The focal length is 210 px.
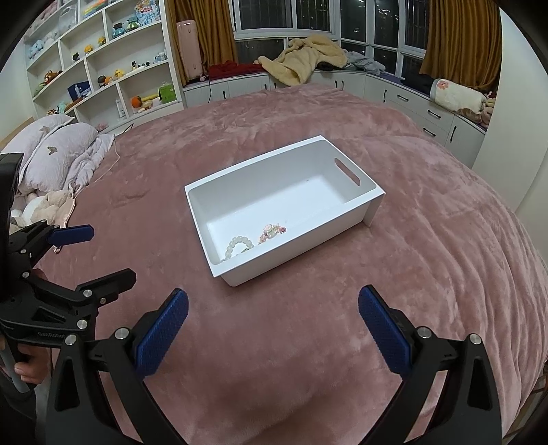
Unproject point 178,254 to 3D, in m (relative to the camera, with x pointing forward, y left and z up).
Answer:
(0.374, 0.185, -0.053)

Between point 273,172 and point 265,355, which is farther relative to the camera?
point 273,172

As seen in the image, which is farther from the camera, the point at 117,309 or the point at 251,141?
the point at 251,141

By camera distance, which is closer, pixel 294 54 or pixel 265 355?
pixel 265 355

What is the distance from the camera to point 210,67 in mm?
1398

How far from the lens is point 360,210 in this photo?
345 millimetres

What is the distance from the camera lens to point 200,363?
251mm

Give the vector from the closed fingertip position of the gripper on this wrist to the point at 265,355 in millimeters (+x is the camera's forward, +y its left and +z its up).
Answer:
(126, 14, -143)

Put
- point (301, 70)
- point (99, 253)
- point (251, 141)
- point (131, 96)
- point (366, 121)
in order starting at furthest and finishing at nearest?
point (301, 70), point (131, 96), point (366, 121), point (251, 141), point (99, 253)

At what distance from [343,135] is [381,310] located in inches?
24.63

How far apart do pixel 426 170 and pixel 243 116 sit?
2.403 ft

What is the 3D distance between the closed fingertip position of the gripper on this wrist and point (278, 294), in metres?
0.200

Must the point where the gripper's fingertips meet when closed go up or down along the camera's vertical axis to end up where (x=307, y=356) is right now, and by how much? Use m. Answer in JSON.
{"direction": "down", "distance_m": 0.140}

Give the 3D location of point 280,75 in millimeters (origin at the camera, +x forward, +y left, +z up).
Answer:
(1400, -51, 1248)

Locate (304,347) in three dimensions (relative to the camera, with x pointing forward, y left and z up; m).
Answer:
(0.257, -0.042, -0.167)

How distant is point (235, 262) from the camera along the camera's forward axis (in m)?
0.260

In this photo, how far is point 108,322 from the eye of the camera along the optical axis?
28.2cm

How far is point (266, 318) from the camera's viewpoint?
0.294 meters

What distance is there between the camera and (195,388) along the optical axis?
224mm

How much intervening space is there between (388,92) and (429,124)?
1.757 feet

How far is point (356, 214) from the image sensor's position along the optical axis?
0.349 metres

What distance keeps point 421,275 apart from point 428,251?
0.208ft

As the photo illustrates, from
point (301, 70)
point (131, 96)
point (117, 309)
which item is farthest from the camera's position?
point (301, 70)

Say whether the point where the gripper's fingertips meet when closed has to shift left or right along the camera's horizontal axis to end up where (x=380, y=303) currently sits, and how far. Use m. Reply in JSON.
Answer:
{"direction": "right", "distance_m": 0.050}

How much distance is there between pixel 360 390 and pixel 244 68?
6.524 feet

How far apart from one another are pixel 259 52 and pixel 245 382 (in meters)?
2.524

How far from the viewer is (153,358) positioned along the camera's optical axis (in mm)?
66
